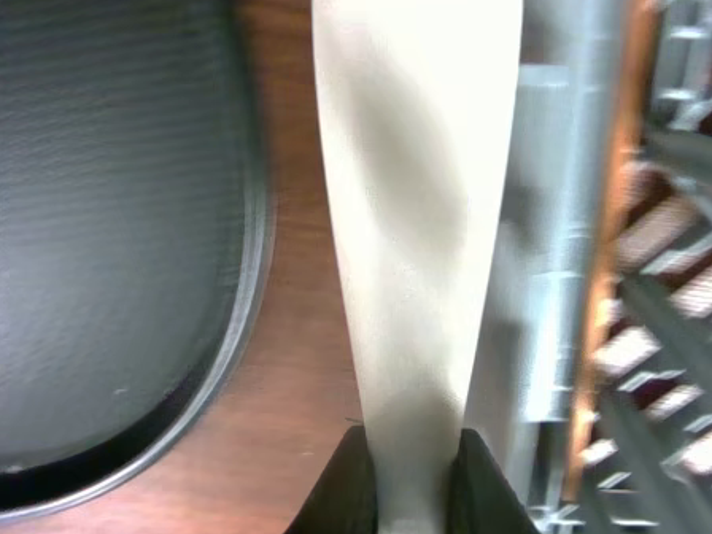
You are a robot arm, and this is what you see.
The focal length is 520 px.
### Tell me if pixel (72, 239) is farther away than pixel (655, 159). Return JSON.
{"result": true}

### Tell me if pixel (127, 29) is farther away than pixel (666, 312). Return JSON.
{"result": true}

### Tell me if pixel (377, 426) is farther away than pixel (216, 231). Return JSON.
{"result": false}

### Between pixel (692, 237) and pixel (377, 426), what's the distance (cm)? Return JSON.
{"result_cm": 15.0}

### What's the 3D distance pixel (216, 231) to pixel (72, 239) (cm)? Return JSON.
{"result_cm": 6.1}

